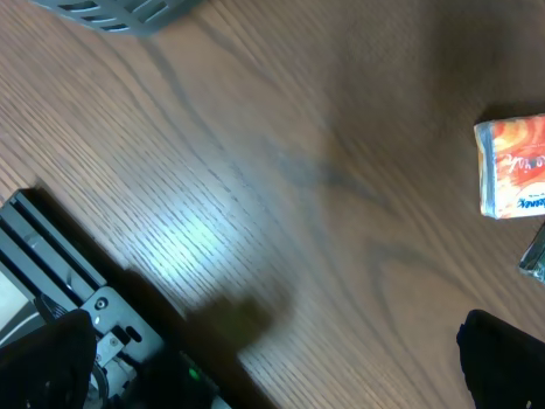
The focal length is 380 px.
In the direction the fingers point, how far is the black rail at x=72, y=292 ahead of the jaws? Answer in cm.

16.9 cm forward.

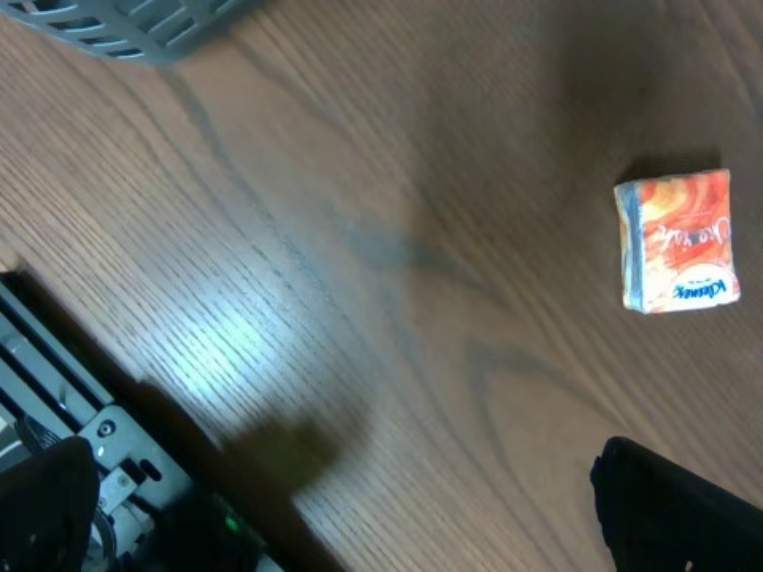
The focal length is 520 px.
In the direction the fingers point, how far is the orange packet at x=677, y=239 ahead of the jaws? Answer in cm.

18.4 cm forward.

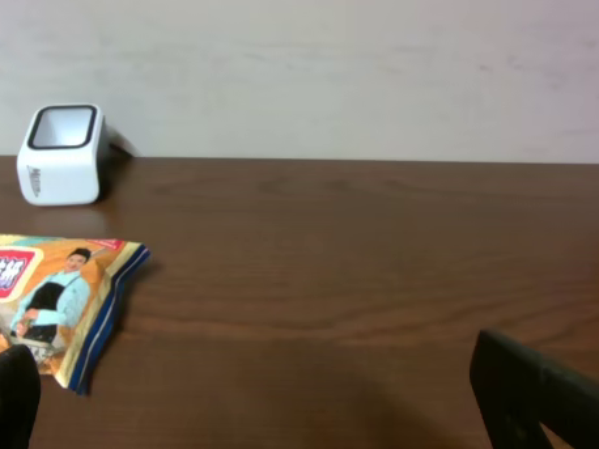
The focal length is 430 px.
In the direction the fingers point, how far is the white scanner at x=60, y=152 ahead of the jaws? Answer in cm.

38.4 cm forward.

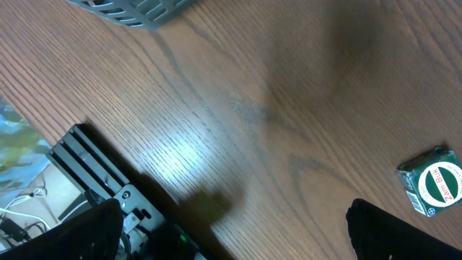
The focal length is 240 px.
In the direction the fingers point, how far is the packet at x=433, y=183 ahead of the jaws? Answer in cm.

15.7 cm forward.

